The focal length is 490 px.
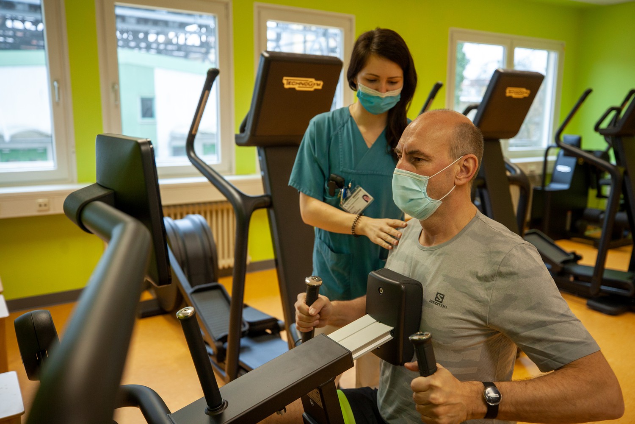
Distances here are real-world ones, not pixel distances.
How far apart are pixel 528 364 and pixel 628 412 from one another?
0.60 metres

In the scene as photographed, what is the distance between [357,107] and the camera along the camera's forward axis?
6.11ft

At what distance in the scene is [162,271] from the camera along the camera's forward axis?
2.25 feet

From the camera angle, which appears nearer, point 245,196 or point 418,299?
point 418,299

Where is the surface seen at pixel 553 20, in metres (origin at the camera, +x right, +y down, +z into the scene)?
(3.12, -2.52, 6.50)

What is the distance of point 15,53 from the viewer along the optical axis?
3516 mm

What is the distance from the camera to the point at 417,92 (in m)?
5.41

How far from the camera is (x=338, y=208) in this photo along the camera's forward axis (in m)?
1.84

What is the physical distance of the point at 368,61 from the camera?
5.67ft

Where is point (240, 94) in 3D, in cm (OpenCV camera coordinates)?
(-69, -105, 440)

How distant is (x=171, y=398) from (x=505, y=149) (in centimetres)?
528

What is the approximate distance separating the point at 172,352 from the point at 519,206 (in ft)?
7.99

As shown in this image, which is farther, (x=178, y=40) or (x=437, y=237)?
(x=178, y=40)

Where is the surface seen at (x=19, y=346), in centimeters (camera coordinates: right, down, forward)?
(-55, 25, 90)

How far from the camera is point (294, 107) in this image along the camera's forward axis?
91.0 inches

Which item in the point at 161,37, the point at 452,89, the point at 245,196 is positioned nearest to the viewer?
the point at 245,196

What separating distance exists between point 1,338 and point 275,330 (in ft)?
4.93

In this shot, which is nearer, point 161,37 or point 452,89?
point 161,37

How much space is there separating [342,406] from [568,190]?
5.27 metres

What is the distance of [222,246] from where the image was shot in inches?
174

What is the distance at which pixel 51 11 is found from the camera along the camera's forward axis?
350 centimetres

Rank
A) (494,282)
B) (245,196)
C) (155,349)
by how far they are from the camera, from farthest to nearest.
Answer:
(155,349)
(245,196)
(494,282)

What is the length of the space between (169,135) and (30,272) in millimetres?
1517
